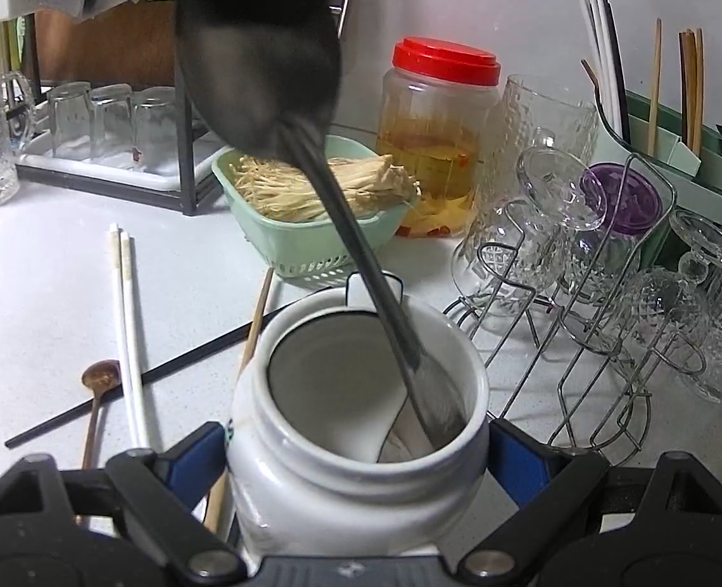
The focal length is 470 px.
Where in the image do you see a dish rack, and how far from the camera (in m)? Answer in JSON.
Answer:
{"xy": [116, 178], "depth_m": 0.395}

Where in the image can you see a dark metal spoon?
(258, 45)

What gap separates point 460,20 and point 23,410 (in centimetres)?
46.9

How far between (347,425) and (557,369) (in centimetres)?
23.7

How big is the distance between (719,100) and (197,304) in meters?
0.503

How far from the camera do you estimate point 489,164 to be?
385 millimetres

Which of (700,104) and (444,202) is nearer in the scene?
(700,104)

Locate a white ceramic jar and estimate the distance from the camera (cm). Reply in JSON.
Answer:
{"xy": [356, 469], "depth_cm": 9.0}

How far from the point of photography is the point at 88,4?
0.310 meters

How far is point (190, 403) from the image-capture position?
0.248m

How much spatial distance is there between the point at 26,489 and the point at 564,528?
94 millimetres

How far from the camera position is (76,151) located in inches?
17.07

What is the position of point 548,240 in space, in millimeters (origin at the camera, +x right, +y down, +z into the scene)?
(112, -33, 264)

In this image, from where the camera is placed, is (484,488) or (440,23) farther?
(440,23)

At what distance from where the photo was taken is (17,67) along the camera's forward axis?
16.23 inches

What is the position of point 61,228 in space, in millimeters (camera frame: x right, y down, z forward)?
(-269, -61, 359)

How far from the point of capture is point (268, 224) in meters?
0.286

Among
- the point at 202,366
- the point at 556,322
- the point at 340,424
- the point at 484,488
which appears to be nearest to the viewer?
the point at 340,424

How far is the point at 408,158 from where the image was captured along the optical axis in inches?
14.68

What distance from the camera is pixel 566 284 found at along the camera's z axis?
0.923ft

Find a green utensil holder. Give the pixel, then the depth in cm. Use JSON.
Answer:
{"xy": [671, 154], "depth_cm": 31.8}
